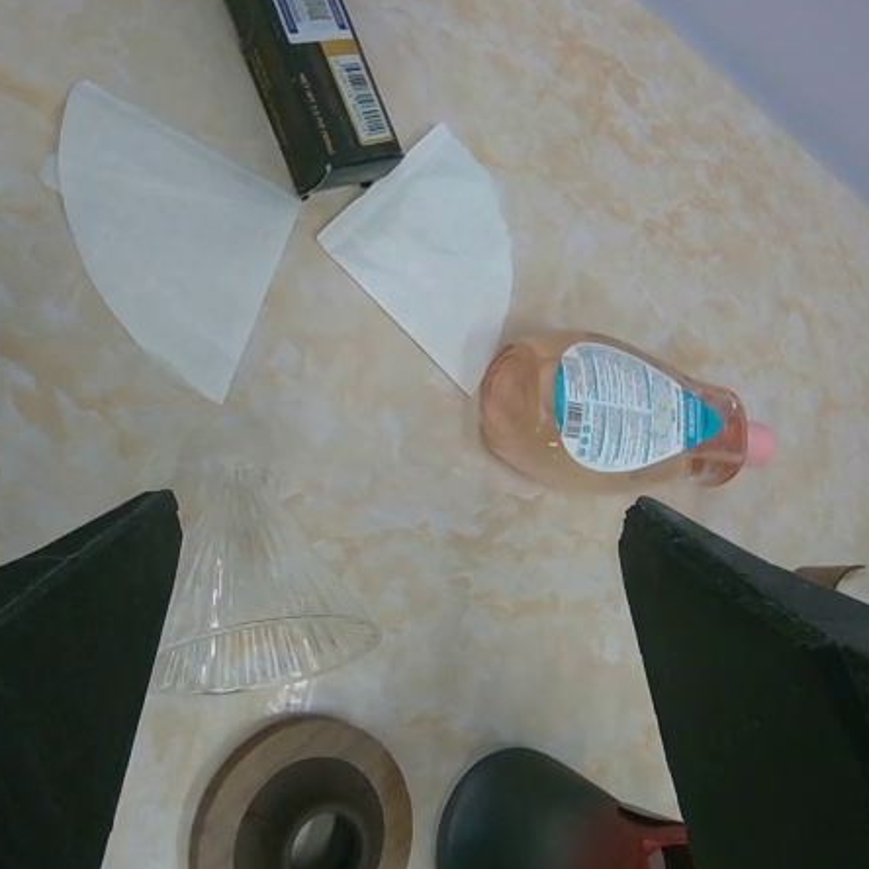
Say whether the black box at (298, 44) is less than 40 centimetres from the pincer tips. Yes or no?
Yes.

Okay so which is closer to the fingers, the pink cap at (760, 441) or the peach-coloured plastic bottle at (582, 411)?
peach-coloured plastic bottle

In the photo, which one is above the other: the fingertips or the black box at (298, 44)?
The black box at (298, 44).

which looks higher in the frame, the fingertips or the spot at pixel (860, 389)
The spot at pixel (860, 389).

